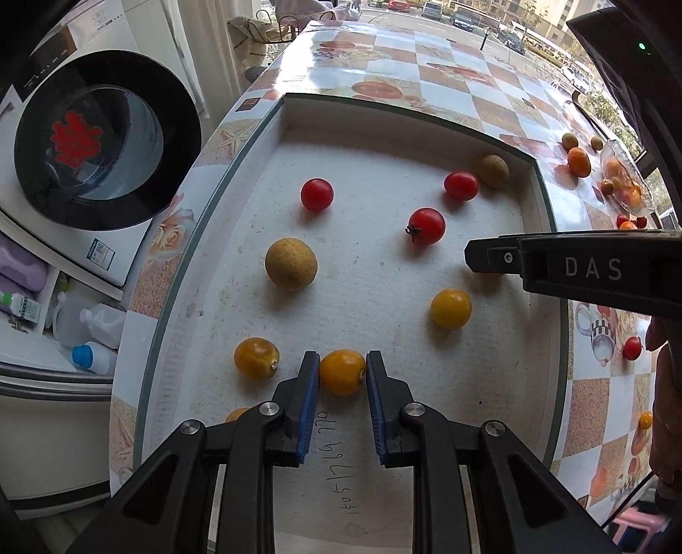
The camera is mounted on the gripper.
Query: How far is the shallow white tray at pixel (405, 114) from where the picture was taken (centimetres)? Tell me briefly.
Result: Depth: 16.0cm.
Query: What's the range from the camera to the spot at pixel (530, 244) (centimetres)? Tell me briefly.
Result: About 7.0cm from the camera.
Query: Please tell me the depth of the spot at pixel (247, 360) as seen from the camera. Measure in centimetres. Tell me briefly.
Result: Roughly 11.1cm.
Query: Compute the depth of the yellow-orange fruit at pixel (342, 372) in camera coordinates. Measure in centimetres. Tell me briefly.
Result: Roughly 10.9cm.
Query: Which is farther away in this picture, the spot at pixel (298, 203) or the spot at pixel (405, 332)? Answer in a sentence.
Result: The spot at pixel (298, 203) is more distant.
